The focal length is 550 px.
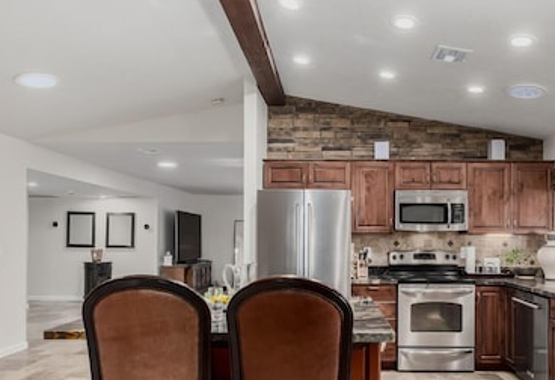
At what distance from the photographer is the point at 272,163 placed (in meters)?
5.76

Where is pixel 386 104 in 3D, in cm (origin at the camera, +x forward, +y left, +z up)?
(562, -112, 86)

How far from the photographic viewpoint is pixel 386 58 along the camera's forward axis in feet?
14.0

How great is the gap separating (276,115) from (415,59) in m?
2.09

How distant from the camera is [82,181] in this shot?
769cm

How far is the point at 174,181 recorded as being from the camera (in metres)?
10.2

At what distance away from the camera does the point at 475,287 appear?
5.14 m

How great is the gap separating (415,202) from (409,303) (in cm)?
107

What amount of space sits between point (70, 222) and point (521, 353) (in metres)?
8.88

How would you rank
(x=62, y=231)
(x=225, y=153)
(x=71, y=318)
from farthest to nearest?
(x=62, y=231) → (x=71, y=318) → (x=225, y=153)

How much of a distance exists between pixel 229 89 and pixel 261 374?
3990mm

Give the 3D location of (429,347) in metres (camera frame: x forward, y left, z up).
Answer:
(5.12, -1.45, -1.51)

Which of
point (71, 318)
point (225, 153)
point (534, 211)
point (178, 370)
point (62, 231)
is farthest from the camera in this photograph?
point (62, 231)

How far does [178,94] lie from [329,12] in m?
2.26

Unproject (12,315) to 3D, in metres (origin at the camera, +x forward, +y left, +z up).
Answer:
(6.03, 2.84, -1.37)

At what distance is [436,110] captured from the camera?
5.51 m

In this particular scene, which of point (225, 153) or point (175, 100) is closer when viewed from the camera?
point (175, 100)

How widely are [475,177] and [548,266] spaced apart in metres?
1.15

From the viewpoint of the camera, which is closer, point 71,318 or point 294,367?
point 294,367

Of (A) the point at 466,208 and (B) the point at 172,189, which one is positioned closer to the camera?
(A) the point at 466,208

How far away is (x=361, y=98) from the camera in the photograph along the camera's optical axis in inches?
220

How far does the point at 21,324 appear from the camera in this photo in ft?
20.3

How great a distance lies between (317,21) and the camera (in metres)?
3.79
